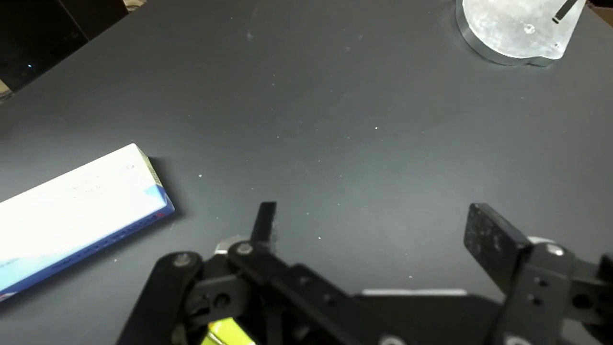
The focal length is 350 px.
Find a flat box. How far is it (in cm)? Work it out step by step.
Position in the image: (81, 215)
Opposite edges: (49, 180), (88, 256)
Apparent span = √((88 − 49)² + (256 − 180)²) = 85 px
Real span ≈ 7.9 cm
Depth = focal length × real span / apparent span = 350 × 7.9 / 85 = 32.5 cm
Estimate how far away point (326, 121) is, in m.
0.437
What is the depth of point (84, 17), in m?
0.528
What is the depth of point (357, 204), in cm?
41.6
